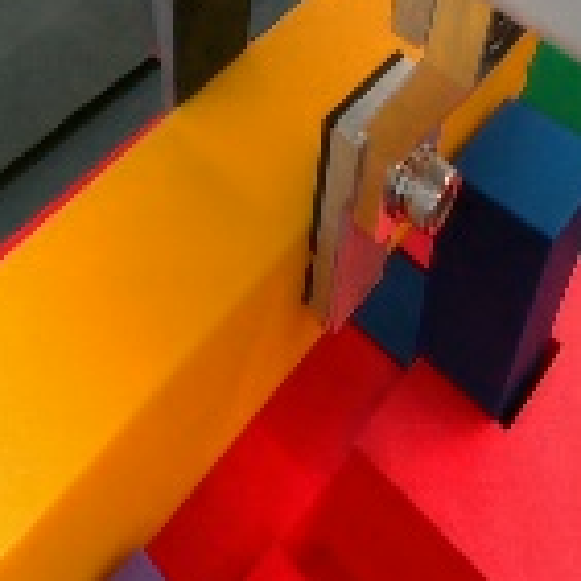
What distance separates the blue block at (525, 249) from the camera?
6.6 inches, roughly.

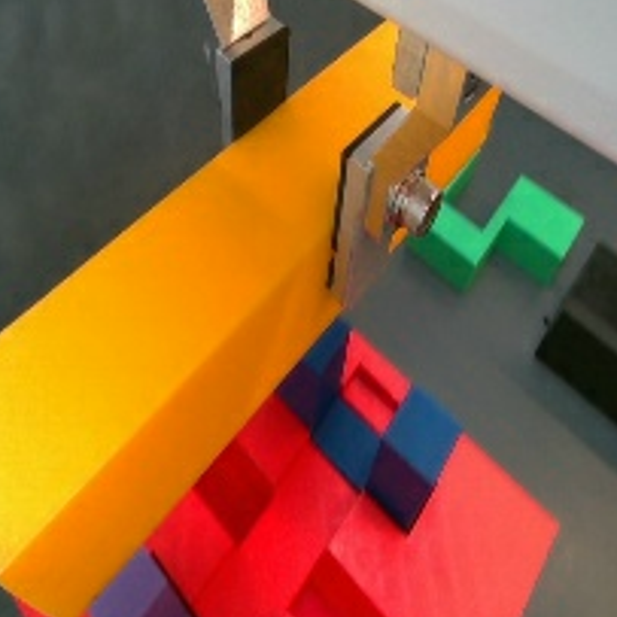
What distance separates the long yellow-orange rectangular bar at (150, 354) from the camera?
4.5 inches, roughly.

